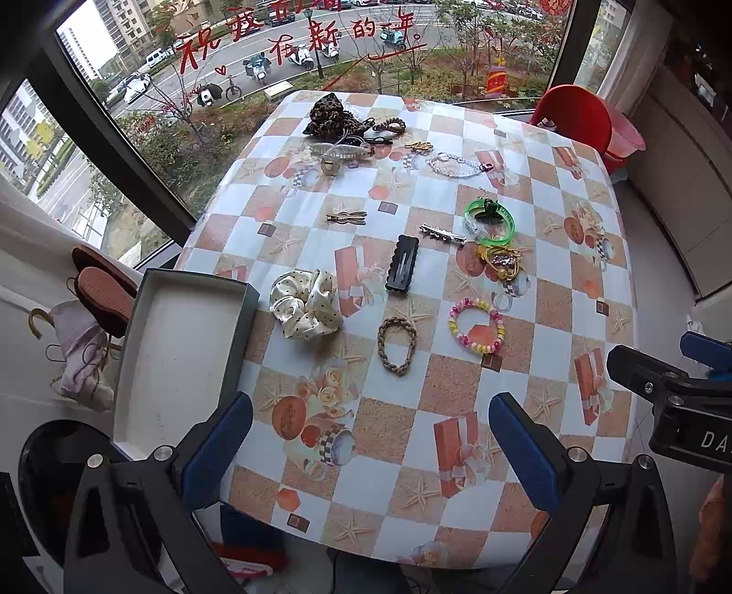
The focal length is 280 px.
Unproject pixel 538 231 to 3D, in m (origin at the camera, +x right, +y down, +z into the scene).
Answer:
(0.253, -0.120, 0.356)

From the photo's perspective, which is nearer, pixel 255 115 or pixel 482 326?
pixel 482 326

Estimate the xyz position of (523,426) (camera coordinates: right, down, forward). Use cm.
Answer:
(5.3, 4.0, 8.1)

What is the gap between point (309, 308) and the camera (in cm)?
30.4

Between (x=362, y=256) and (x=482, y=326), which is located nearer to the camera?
(x=482, y=326)

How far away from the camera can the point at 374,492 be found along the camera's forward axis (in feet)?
0.886

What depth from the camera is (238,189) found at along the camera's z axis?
41.2cm

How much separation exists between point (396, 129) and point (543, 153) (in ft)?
0.962

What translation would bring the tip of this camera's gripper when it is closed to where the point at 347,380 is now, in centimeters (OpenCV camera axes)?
(-2.5, 4.3, 18.2)

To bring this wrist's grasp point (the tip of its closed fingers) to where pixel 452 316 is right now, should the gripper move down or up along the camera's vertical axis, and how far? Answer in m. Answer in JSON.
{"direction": "up", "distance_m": 0.029}

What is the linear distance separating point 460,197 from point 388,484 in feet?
1.297

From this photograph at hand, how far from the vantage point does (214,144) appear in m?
1.183

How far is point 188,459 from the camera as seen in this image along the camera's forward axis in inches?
2.52

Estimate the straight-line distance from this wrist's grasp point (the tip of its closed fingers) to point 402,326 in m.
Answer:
0.201

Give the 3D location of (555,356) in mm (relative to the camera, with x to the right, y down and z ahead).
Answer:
(237, 56, 300)

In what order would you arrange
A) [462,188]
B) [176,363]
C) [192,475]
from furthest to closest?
[462,188], [176,363], [192,475]

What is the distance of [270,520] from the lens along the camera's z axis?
0.855 ft

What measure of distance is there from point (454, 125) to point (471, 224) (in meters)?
0.258

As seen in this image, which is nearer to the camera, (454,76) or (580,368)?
(580,368)

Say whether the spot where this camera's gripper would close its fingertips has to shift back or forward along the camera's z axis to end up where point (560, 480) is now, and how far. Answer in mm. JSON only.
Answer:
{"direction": "back", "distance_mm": 74}

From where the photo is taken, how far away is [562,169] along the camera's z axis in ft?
1.295

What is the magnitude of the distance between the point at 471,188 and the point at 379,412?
346 millimetres

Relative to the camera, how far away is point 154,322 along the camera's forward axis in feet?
1.132

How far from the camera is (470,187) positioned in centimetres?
38.7

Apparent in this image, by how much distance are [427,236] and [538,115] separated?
0.954 meters

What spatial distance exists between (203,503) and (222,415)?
0.035m

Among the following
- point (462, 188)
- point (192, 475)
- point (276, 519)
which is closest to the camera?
point (192, 475)
